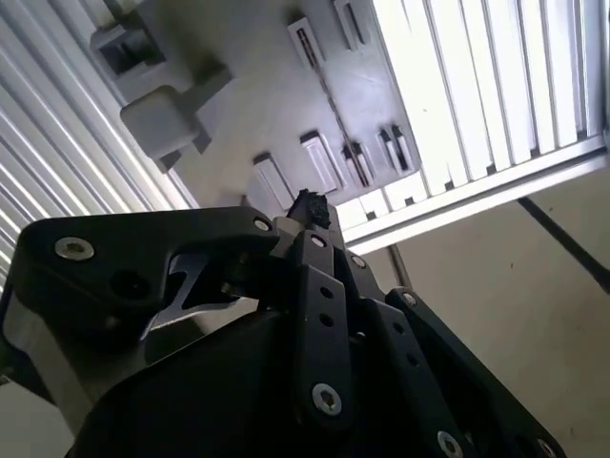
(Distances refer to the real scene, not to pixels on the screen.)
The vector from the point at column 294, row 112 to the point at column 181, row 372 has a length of 28.2 centimetres.
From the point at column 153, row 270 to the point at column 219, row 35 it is 26.7 centimetres.
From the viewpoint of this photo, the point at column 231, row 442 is 5.6 centimetres away.
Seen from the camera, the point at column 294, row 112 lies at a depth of 31.7 centimetres.
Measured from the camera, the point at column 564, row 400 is 174.7 centimetres away.
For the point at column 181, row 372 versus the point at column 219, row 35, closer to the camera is the point at column 181, row 372.
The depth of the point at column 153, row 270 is 7.5 centimetres.
